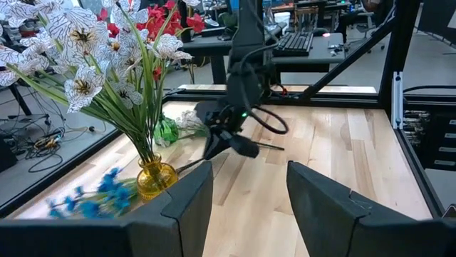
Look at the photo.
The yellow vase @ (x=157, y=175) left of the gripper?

yes

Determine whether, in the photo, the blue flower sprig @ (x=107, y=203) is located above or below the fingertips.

In the photo, the blue flower sprig @ (x=107, y=203) is below the fingertips.

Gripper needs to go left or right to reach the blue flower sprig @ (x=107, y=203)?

For the blue flower sprig @ (x=107, y=203), it's left.

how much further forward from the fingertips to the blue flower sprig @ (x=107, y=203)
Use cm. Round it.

26 centimeters more.

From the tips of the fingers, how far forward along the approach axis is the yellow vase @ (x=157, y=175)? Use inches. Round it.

8 inches along the approach axis.

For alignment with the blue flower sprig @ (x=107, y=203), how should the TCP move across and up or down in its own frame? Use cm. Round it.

The gripper should go 24 centimeters left and 22 centimeters down.

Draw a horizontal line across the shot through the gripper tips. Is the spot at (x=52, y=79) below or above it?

The spot at (x=52, y=79) appears above the gripper tips in the shot.

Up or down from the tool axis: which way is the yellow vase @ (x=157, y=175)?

For pointing at the yellow vase @ (x=157, y=175), the required vertical shift in the gripper's own frame is down.

